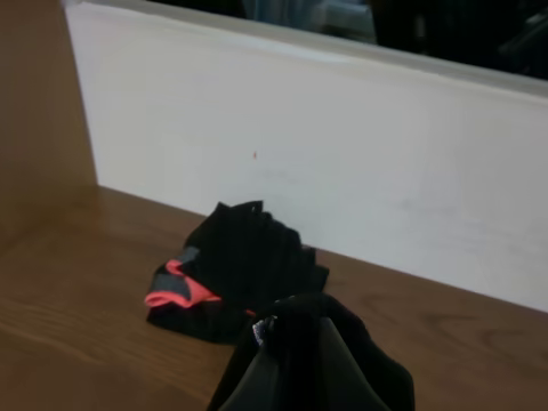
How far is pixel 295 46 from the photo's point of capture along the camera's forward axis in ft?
1.826

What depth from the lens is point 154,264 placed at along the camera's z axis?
0.659 m

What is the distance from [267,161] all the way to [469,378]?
18.63 inches

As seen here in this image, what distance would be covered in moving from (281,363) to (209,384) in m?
0.479

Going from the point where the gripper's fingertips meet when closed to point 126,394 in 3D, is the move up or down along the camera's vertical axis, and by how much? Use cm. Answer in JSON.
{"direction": "down", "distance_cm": 20.3}

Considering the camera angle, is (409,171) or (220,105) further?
(220,105)

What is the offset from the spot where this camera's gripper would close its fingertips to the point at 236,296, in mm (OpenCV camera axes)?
(-53, 87, 403)

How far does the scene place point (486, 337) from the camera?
59.4cm

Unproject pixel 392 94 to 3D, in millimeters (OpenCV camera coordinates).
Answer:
(177, -167, 545)

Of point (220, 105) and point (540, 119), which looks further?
point (220, 105)

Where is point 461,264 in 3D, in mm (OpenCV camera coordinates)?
(342, 107, 654)

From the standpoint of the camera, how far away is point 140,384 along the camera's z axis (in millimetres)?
485

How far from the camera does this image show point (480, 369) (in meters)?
0.545

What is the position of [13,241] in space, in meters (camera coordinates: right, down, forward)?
(-0.454, 0.063, 0.668)

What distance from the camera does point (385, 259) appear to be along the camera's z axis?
27.59 inches

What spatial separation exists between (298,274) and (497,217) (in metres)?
0.341

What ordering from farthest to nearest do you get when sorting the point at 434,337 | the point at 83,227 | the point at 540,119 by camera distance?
the point at 83,227 → the point at 434,337 → the point at 540,119

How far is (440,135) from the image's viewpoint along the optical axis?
552 millimetres

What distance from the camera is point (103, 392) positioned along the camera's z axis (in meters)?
0.472

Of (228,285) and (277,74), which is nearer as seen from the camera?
(228,285)

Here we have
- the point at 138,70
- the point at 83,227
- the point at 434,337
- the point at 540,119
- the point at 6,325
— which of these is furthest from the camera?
the point at 83,227

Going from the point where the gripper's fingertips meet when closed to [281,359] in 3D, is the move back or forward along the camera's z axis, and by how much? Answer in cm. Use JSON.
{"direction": "back", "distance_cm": 2.4}

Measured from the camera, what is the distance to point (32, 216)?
693 mm

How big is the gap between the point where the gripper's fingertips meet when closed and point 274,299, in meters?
0.427

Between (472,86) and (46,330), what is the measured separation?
69.1cm

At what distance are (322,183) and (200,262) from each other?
263 mm

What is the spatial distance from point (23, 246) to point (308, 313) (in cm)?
72.8
